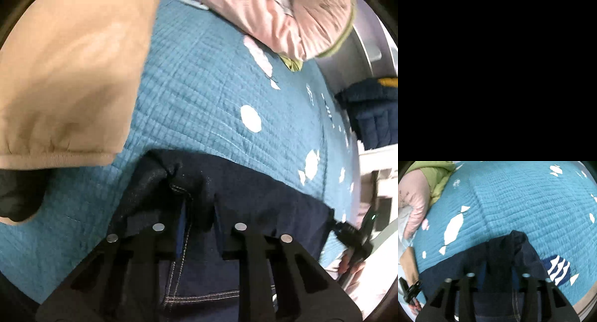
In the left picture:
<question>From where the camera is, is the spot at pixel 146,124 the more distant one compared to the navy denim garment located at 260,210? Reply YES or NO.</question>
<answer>NO</answer>
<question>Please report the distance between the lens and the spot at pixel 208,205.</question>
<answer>Close to 12.3 centimetres.</answer>
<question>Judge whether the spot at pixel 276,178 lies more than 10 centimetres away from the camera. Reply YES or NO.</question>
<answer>YES</answer>
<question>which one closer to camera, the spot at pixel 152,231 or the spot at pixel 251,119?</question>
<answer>Looks like the spot at pixel 152,231.</answer>
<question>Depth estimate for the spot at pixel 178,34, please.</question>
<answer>16.1 centimetres from the camera.</answer>
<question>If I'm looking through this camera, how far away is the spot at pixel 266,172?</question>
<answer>The spot at pixel 266,172 sits about 21.6 centimetres away.</answer>
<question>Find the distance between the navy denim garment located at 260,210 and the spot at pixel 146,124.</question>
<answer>That's roughly 16.2 centimetres.</answer>
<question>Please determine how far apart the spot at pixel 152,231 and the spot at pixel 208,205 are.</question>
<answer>I get 6.1 centimetres.</answer>
